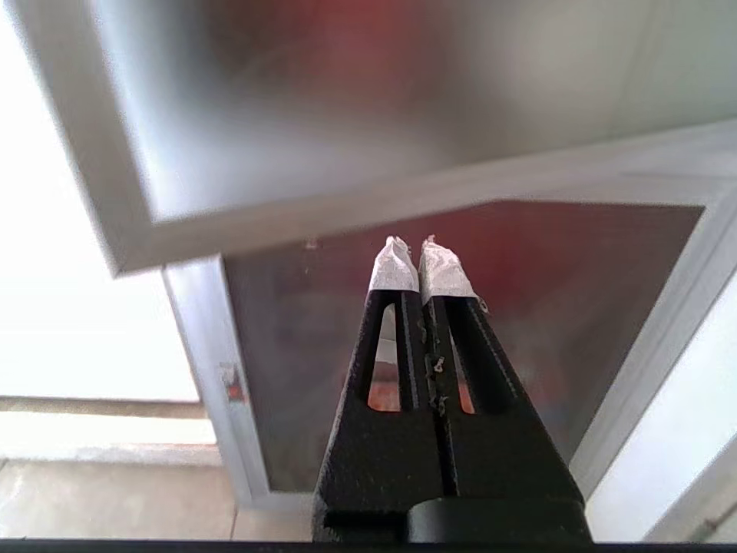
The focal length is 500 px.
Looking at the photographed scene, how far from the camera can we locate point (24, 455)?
1.192m

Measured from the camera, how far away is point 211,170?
0.284 metres

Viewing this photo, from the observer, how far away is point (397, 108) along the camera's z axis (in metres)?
0.302

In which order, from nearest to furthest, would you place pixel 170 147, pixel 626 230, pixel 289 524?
pixel 170 147 < pixel 626 230 < pixel 289 524

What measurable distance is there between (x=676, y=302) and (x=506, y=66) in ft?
1.408

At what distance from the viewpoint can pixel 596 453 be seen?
803 millimetres

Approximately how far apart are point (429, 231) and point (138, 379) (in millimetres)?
819

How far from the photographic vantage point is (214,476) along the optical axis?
47.16 inches

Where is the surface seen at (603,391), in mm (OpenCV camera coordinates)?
(342, 167, 709)

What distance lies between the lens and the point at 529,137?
0.352m

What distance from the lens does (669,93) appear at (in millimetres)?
374

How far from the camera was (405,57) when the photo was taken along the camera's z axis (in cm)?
28.6

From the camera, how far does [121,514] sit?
112.2 cm

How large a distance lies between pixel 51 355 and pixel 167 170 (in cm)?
95.6

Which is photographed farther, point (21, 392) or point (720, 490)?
point (21, 392)

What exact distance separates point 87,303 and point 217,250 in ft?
2.478

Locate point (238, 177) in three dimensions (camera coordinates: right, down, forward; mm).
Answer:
(-77, -59, 293)

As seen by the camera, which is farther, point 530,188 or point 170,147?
point 530,188

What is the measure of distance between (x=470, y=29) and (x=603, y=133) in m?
0.153

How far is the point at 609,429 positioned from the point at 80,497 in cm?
115.3

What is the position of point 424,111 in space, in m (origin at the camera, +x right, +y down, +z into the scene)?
(0.035, -0.104, 0.310)

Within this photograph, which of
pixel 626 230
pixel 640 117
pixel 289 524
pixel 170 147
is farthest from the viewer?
pixel 289 524

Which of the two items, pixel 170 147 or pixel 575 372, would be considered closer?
pixel 170 147
